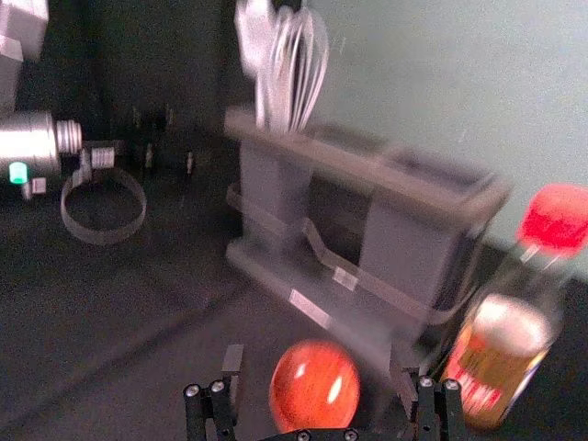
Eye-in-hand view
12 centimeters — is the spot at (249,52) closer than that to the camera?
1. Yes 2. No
2
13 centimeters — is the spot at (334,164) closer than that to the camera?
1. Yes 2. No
2
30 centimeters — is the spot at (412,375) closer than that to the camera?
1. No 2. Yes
2
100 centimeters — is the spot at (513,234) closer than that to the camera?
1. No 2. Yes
2
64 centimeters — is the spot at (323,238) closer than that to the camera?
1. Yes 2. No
1
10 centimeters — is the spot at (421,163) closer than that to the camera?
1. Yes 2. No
2
